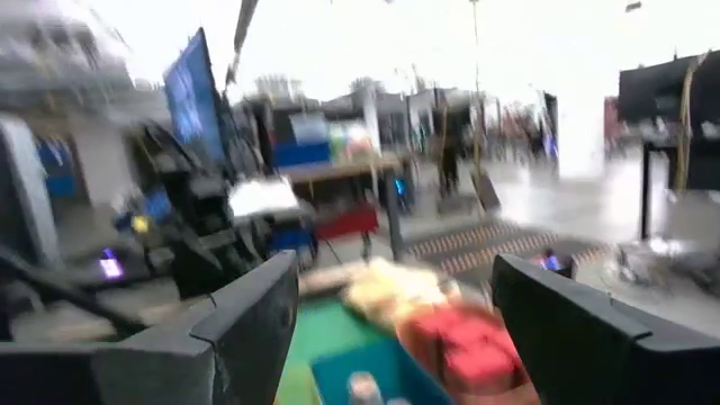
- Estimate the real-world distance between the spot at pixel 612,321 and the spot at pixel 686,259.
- About 3.0 metres.
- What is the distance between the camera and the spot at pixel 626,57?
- Maybe 3.9 metres.
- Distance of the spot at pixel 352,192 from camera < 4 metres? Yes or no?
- yes
